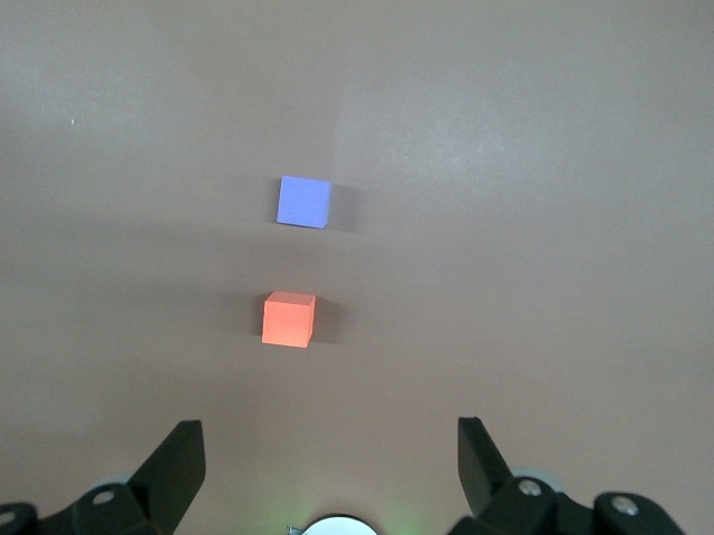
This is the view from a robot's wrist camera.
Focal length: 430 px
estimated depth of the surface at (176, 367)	673 millimeters
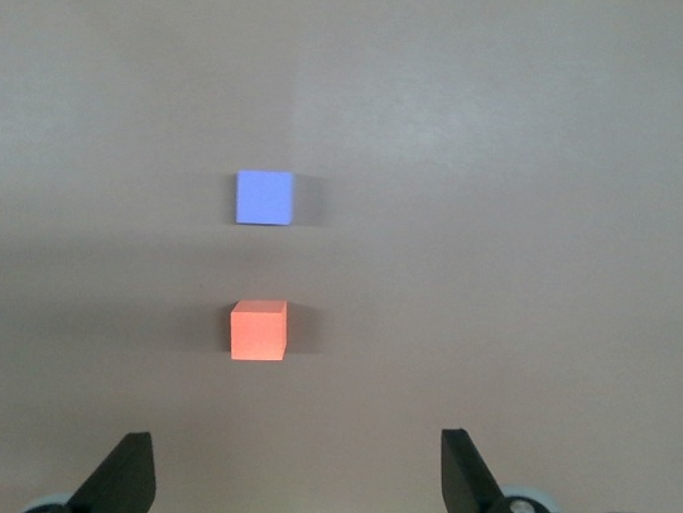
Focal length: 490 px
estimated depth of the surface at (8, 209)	619 millimeters
